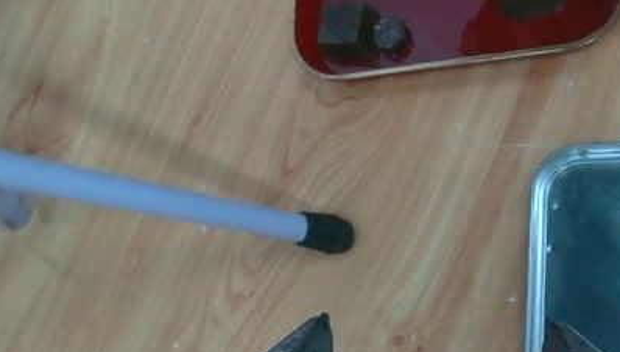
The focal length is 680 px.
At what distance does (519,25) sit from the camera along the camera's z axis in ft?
1.063

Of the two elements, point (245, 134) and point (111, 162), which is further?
point (111, 162)

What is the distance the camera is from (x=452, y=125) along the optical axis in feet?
1.081

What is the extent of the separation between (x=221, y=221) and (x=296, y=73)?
11.3 cm

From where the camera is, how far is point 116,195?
0.921ft

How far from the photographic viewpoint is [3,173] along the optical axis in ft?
0.864

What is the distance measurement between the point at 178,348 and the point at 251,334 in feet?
0.148

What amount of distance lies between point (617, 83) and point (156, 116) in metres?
0.257

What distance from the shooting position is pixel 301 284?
346 millimetres

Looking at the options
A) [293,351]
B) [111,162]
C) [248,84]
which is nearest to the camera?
[293,351]

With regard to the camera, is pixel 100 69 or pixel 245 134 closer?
pixel 245 134

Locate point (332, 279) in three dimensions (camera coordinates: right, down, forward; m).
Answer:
(0.012, 0.052, 0.339)

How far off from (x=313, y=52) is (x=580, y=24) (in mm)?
136

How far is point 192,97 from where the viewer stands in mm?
409

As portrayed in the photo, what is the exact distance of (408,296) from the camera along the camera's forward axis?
318mm

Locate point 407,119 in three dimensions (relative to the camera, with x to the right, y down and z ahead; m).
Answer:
(0.050, -0.029, 0.342)

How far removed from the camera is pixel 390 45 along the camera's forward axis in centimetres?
34.4

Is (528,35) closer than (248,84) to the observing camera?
Yes

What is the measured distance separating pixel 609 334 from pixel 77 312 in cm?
29.5

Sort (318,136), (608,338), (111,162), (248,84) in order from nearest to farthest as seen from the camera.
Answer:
(608,338), (318,136), (248,84), (111,162)

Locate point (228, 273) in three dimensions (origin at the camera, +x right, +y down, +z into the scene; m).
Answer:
(-0.042, 0.052, 0.369)

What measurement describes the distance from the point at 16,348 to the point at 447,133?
0.928 ft

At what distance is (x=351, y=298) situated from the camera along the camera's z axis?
0.332 m
